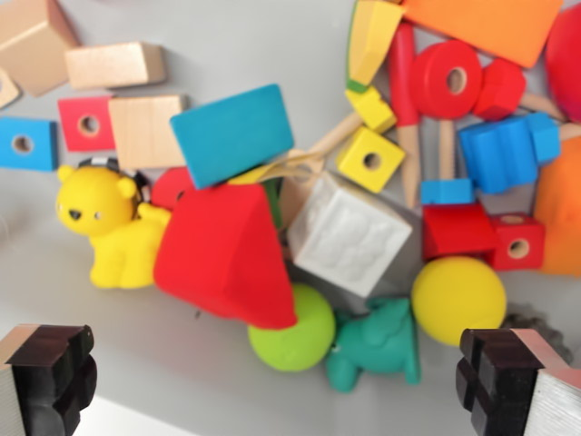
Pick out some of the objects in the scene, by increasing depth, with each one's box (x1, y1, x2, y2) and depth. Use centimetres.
1. red block: [154, 184, 297, 330]; 25.1 cm
2. natural wooden block: [65, 42, 166, 90]; 26.2 cm
3. natural wooden block: [0, 0, 78, 96]; 27.3 cm
4. blue rectangular block: [171, 84, 293, 189]; 27.6 cm
5. white textured cube: [288, 173, 412, 297]; 28.1 cm
6. orange block: [404, 0, 563, 67]; 28.2 cm
7. yellow cube with hole: [346, 86, 397, 134]; 28.4 cm
8. yellow lion toy: [56, 158, 171, 289]; 29.1 cm
9. natural wooden block: [109, 95, 185, 169]; 29.6 cm
10. blue block with hole: [421, 179, 476, 205]; 29.9 cm
11. yellow ball: [411, 257, 507, 346]; 30.0 cm
12. orange block: [535, 137, 581, 276]; 30.1 cm
13. green ball: [249, 283, 336, 372]; 30.2 cm
14. yellow cube with hole: [336, 127, 405, 193]; 30.8 cm
15. teal elephant toy: [326, 298, 421, 392]; 30.9 cm
16. red block: [485, 213, 545, 271]; 31.0 cm
17. red block: [58, 95, 115, 152]; 31.1 cm
18. red block: [152, 167, 193, 211]; 31.3 cm
19. red block: [423, 203, 497, 261]; 31.4 cm
20. blue block with hole: [0, 117, 57, 172]; 31.5 cm

